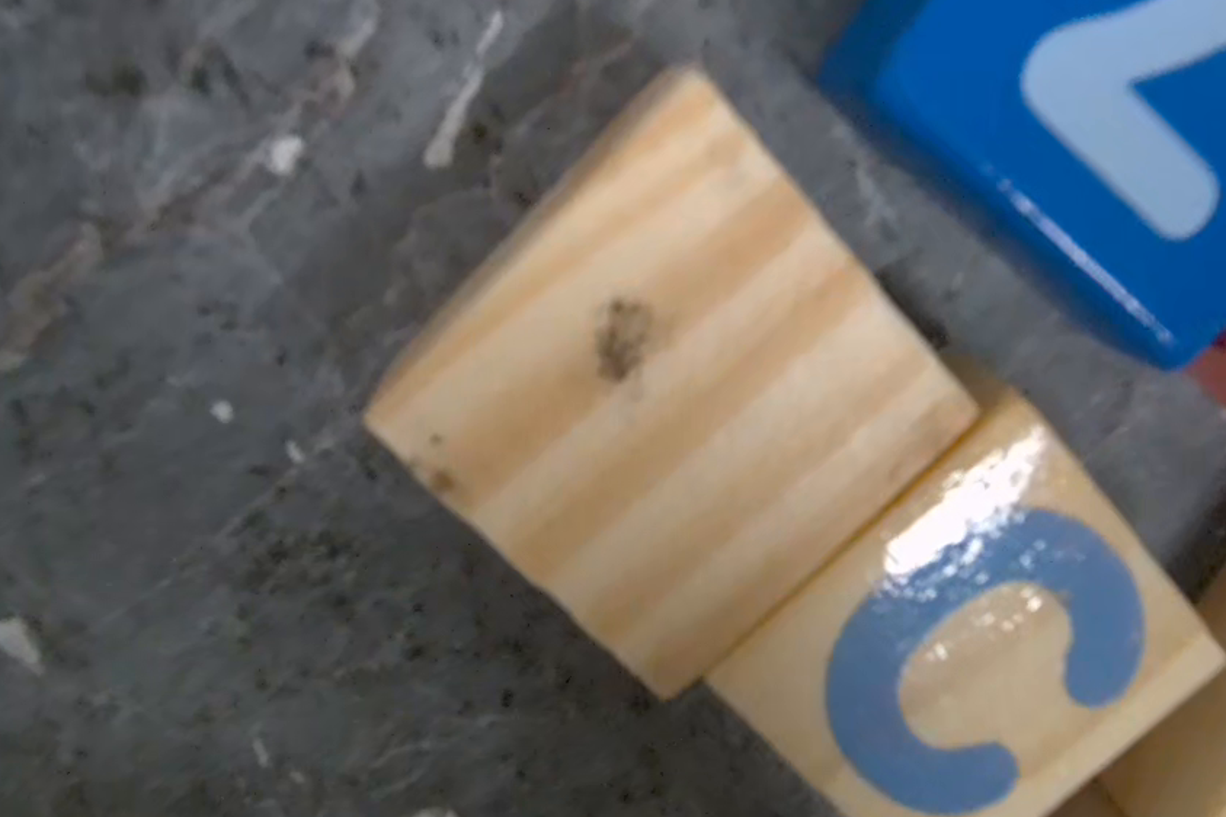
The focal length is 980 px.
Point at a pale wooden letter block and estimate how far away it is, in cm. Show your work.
Location: (985, 647)
Edges: (829, 800), (1115, 510)
Apparent span = √((1115 − 829)² + (800 − 510)²) = 407 px
Physical span ≈ 3.0 cm
Distance from the camera = focal length × physical span / apparent span = 980 × 3.0 / 407 = 7.2 cm
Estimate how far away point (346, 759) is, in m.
0.09
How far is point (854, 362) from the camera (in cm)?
6.6
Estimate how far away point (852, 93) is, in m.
0.07
